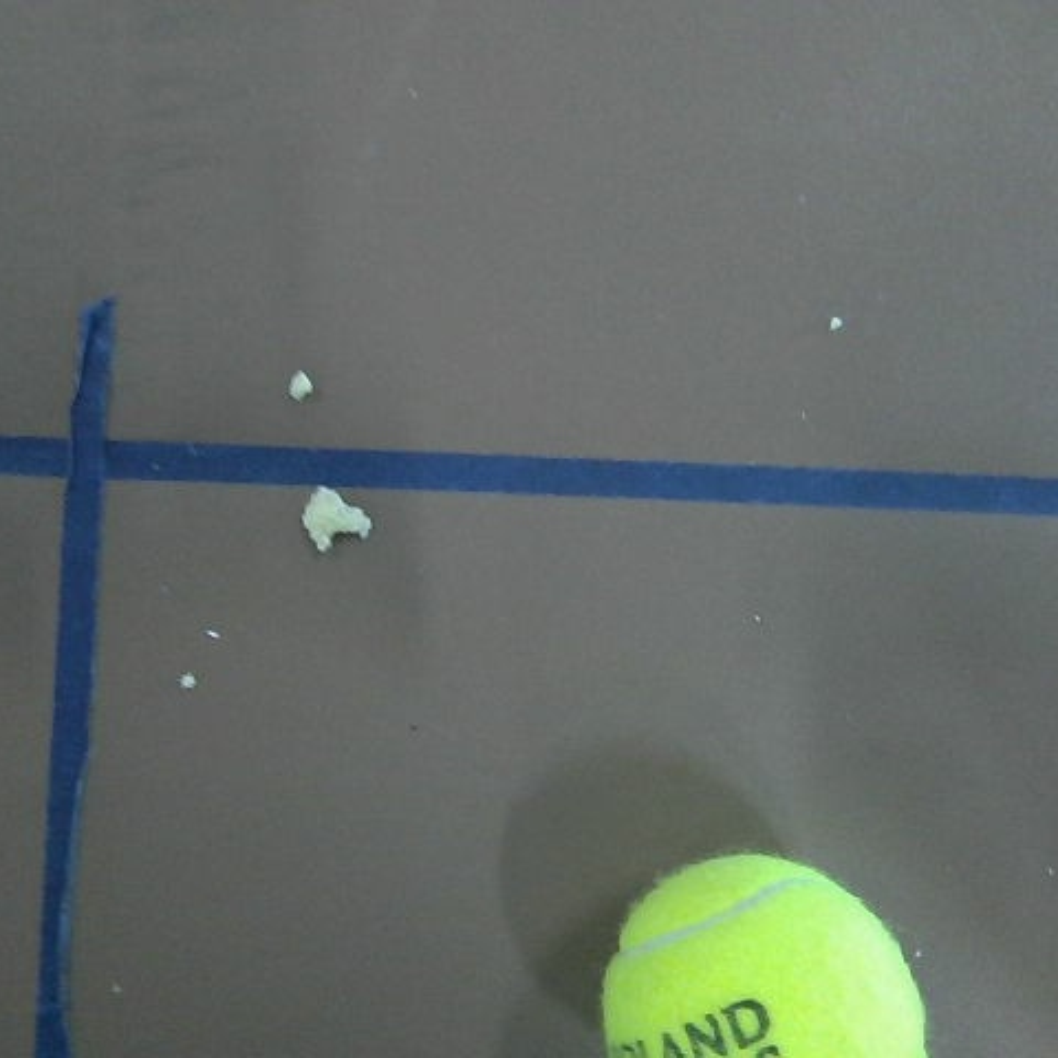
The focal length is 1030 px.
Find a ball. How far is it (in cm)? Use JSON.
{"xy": [748, 957], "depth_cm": 20.8}
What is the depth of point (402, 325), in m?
0.256
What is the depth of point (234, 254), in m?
0.254
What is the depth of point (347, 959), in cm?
25.5
